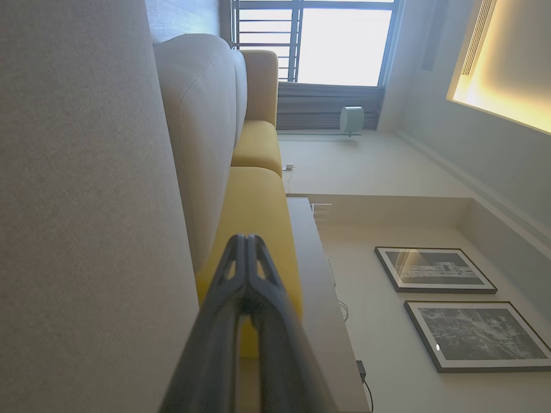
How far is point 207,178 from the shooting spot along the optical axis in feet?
2.592

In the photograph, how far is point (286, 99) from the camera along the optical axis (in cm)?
384.2

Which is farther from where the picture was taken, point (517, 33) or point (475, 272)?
point (517, 33)

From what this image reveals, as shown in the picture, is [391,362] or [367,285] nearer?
[391,362]

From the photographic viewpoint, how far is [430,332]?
1508 millimetres

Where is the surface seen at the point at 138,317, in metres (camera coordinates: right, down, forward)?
(-0.143, 0.117, 0.275)

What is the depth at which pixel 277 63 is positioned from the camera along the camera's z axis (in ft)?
9.388

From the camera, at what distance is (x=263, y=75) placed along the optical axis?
9.293ft

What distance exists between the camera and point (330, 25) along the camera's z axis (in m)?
3.674

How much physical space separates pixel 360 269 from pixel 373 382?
2.571ft

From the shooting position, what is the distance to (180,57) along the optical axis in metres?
0.831

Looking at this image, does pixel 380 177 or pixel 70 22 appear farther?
pixel 380 177

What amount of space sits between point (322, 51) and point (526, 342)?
362.9 centimetres

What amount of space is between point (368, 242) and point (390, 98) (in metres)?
2.513

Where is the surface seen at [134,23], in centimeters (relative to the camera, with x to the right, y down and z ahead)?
(-14.9, -19.5, 28.5)

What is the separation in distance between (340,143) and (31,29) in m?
3.520

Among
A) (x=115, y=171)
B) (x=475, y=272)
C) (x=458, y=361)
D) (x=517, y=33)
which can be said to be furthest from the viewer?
(x=517, y=33)

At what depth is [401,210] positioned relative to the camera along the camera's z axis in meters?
2.374

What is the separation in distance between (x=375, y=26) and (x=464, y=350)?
12.408 feet

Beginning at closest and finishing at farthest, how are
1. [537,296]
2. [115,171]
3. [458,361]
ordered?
[115,171] < [458,361] < [537,296]

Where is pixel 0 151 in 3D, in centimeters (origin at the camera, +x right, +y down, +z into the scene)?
(-13.9, -2.8, 12.5)

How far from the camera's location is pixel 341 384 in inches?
38.29

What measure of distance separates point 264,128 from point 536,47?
2097mm
